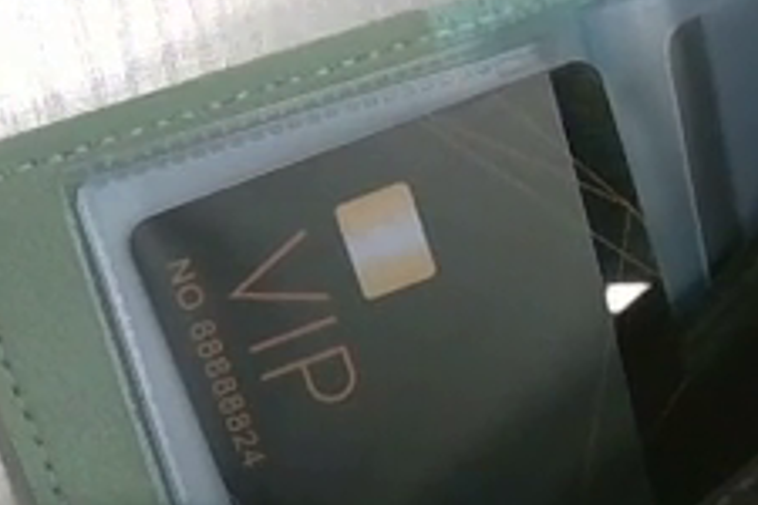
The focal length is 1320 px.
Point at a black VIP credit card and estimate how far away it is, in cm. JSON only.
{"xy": [382, 308], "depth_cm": 14.3}
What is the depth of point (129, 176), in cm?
13.9
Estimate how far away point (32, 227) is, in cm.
13.7
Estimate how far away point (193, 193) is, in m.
0.138
